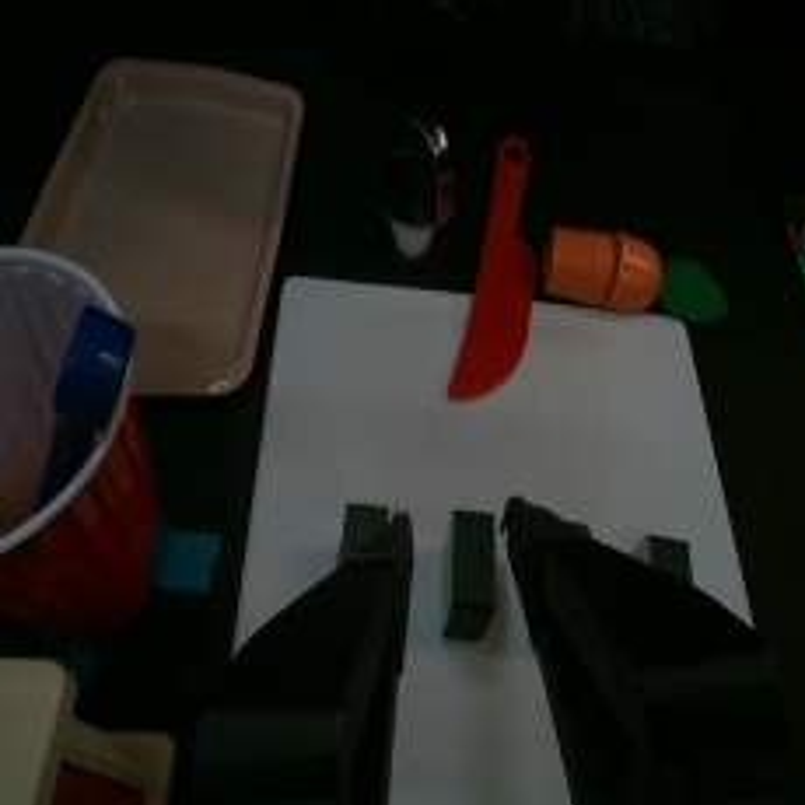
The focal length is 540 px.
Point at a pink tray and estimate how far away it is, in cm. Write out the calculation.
Position in the image: (176, 204)
Edge pixels: (37, 200), (273, 253)
Span in pixels = sqrt((273 - 37)^2 + (253 - 200)^2) = 242 px
True span: about 14.3 cm
Depth = focal length * true span / span in pixels = 540 * 14.3 / 242 = 31.9 cm
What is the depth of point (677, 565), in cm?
24.7
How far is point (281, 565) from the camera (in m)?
0.26
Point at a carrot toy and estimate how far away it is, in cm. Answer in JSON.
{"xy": [603, 267], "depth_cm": 33.2}
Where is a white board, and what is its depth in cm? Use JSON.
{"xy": [596, 432], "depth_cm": 31.2}
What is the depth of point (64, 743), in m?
0.14
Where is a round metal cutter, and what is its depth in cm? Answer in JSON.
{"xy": [421, 159], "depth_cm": 31.0}
